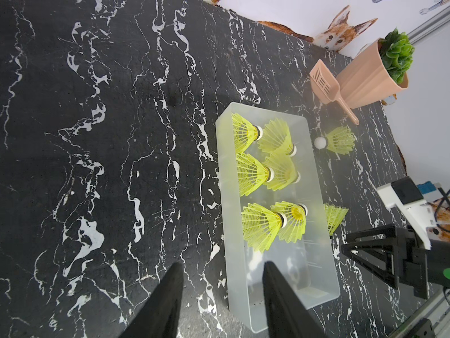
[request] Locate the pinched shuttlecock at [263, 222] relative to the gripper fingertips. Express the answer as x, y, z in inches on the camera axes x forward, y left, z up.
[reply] (7.6, -2.3, -1.2)
